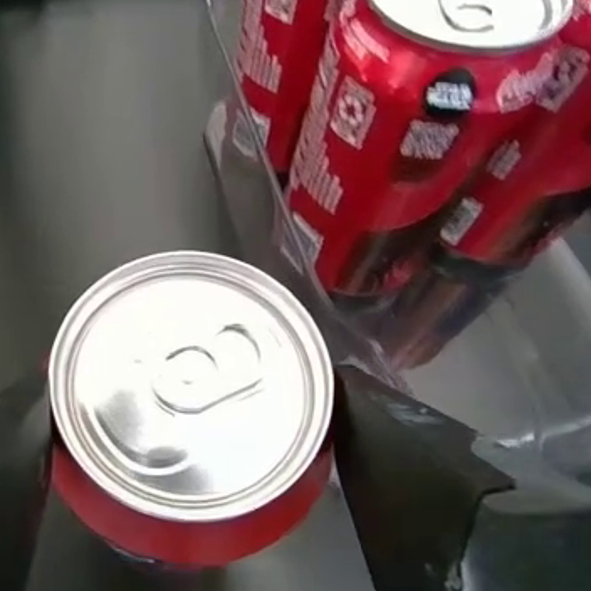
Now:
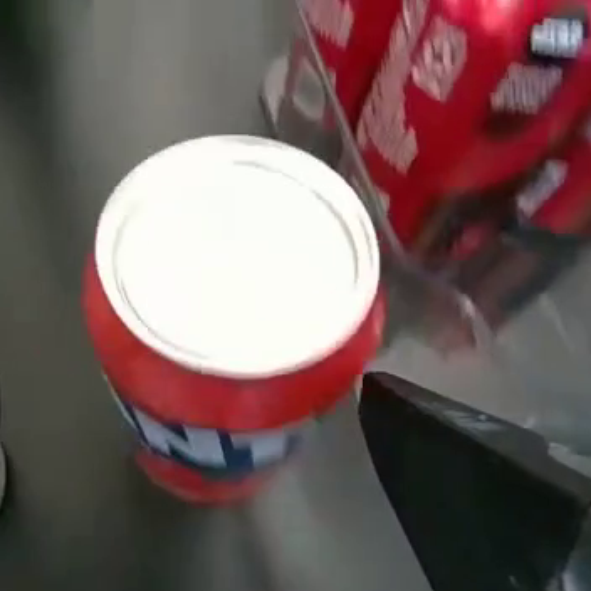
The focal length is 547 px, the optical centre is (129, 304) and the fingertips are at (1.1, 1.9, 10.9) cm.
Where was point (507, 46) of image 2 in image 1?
[408, 105]
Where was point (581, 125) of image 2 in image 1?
[487, 166]
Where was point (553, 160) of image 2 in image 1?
[467, 196]
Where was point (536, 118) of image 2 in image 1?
[442, 164]
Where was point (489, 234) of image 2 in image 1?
[419, 263]
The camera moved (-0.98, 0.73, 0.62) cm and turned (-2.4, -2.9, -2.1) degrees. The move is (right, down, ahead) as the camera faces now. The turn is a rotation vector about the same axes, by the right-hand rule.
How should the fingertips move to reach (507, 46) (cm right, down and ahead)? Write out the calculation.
Same point in image 1: (408, 105)
Lens distortion: small
Without the rotation = (408, 105) rotated by (2.4, 2.9, 2.1) degrees = (457, 84)
Parallax in x = 457 - 507 = -50 px
Pixels from centre = 457 - 129 = 328 px
Depth = (focal length * move right - pixels from centre * move ahead) / parallax = (547 * (-0.98) - 328 * 0.62) / (-50) = (-536.06 - 203.36) / (-50) = -739.42 / (-50) = 14.8 cm
Right of the camera: about 10.4 cm
Down from the camera: about -7.1 cm
From the fingertips = (right, down, depth) - fingertips = (10.4, -7.1, 14.8) - (1.1, 1.9, 10.9) = (9.3, -9.0, 3.9) cm
Between the fingers? no
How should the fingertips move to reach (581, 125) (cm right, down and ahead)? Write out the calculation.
Same point in image 1: (487, 166)
Lens distortion: small
Without the rotation = (487, 166) rotated by (2.4, 2.9, 2.1) degrees = (538, 150)
Parallax in x = 538 - 581 = -43 px
Pixels from centre = 538 - 129 = 409 px
Depth = (focal length * move right - pixels from centre * move ahead) / parallax = (547 * (-0.98) - 409 * 0.62) / (-43) = (-536.06 - 253.58) / (-43) = -789.64 / (-43) = 18.4 cm
Right of the camera: about 15.4 cm
Down from the camera: about -6.1 cm
From the fingertips = (right, down, depth) - fingertips = (15.4, -6.1, 18.4) - (1.1, 1.9, 10.9) = (14.3, -8.0, 7.5) cm
Between the fingers? no
